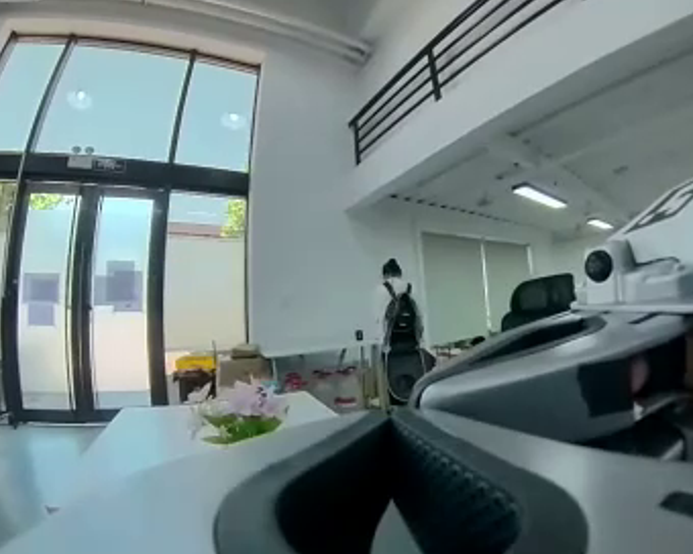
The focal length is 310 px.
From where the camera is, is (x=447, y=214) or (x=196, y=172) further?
(x=447, y=214)

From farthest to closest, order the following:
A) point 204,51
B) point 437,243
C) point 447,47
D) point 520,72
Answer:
point 437,243 > point 204,51 > point 447,47 > point 520,72

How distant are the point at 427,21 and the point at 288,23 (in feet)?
5.569

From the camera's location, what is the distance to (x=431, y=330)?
4.294 meters

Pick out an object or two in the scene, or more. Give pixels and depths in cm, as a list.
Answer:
- flowers (235, 410): 53.7 cm

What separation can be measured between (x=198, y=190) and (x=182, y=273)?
94.0cm

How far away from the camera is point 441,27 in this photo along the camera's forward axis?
2.470 m

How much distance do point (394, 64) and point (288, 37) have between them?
1.574 metres

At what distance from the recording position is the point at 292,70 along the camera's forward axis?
3.598m

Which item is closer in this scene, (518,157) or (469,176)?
(518,157)

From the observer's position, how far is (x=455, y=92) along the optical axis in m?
2.292

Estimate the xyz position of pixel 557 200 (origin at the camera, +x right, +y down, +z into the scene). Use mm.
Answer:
(2639, -968, 3244)

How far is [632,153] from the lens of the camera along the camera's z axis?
2493mm

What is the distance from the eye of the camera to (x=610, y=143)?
2.392 m

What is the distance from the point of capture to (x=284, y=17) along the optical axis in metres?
3.045

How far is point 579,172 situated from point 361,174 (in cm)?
282.6

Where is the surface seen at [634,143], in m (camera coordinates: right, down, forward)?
(3.069, -1.451, 2.279)

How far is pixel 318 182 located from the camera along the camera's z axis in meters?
3.716
